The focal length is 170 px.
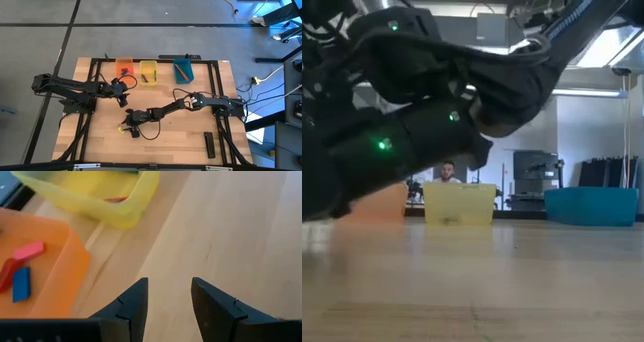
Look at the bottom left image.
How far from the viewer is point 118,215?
0.727ft

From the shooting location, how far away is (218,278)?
0.714 ft

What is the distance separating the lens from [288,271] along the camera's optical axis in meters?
0.21

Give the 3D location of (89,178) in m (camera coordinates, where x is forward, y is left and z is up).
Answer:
(0.311, 0.112, 0.141)

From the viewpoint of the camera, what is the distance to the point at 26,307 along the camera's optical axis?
0.756ft

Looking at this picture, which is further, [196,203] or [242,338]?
[196,203]

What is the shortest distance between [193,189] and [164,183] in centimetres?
5.0

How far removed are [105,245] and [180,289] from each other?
0.13 meters

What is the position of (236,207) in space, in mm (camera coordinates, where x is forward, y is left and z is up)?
(255, -129, 74)

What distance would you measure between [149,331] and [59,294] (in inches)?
4.45

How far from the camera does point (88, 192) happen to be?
0.30 meters

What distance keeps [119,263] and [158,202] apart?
4.59 inches

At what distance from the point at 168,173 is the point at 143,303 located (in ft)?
0.89

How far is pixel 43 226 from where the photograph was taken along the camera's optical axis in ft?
0.71

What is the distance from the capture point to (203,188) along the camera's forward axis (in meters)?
0.28

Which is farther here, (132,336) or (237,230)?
(237,230)

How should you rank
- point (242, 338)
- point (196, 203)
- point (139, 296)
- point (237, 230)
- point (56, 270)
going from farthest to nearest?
point (196, 203)
point (237, 230)
point (56, 270)
point (139, 296)
point (242, 338)

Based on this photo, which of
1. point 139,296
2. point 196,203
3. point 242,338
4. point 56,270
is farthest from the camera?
point 196,203

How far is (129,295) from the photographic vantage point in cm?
8.1

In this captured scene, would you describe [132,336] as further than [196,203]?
No

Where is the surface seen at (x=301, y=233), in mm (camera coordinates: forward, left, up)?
(229, -207, 32)

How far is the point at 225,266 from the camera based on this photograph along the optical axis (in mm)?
223

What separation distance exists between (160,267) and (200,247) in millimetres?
63
